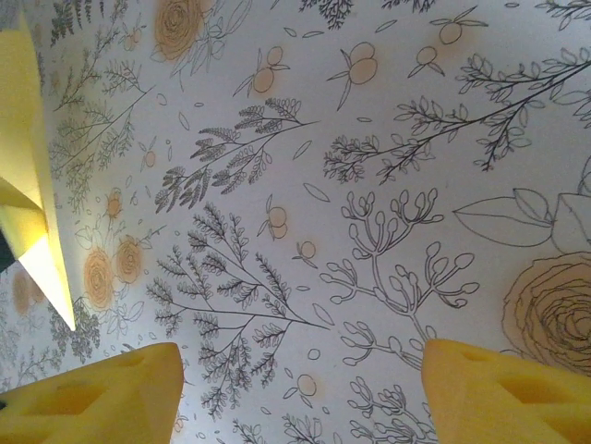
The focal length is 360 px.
(1) What's the camera depth reading for the spot at pixel (x=138, y=387)?
Solution: about 7.1 cm
(2) What's the camera depth reading for the spot at pixel (x=110, y=203)?
Solution: about 23.4 cm
(3) What's the camera depth reading for the spot at pixel (x=246, y=295)?
Solution: about 16.5 cm
(4) What's the camera depth reading for the spot at pixel (x=402, y=345)?
Solution: about 12.3 cm
(5) What's the camera depth reading for the spot at pixel (x=214, y=363)?
Solution: about 17.7 cm
